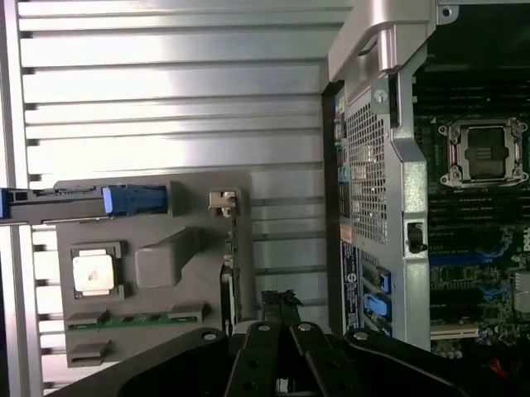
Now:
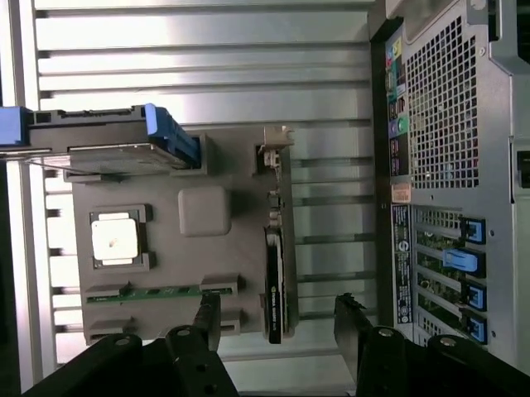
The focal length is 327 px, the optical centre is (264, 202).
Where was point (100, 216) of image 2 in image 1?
[80, 252]
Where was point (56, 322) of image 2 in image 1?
[42, 346]
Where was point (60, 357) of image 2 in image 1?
[45, 377]
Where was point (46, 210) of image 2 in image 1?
[33, 245]
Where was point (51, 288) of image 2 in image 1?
[38, 315]
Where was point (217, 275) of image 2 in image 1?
[185, 303]
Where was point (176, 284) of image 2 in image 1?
[150, 311]
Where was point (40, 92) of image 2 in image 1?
[27, 140]
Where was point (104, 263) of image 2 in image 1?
[84, 294]
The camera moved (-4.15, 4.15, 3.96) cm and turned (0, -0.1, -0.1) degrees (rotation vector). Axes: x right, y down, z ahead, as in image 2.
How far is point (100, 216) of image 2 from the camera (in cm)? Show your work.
Match in image 1: (80, 252)
Lens distortion: small
Corrected for the turn = (80, 252) rotated by (0, 0.1, 0.1) degrees = (81, 252)
Disparity in y = 252 - 216 = 36 px
Pixels from centre = 252 - 202 = 50 px
Depth = (focal length * move down - pixels from centre * move ahead) / disparity = (327 * 4.15 - 50 * 3.96) / 36 = (1357.05 - 198) / 36 = 1159.05 / 36 = 32.2 cm
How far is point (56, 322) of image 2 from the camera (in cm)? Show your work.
Match in image 1: (42, 346)
Lens distortion: small
Corrected for the turn = (42, 346) rotated by (0, 0.1, 0.1) degrees = (43, 345)
Disparity in y = 345 - 322 = 23 px
Pixels from centre = 345 - 202 = 143 px
Depth = (focal length * move down - pixels from centre * move ahead) / disparity = (327 * 4.15 - 143 * 3.96) / 23 = (1357.05 - 566.28) / 23 = 790.77 / 23 = 34.4 cm
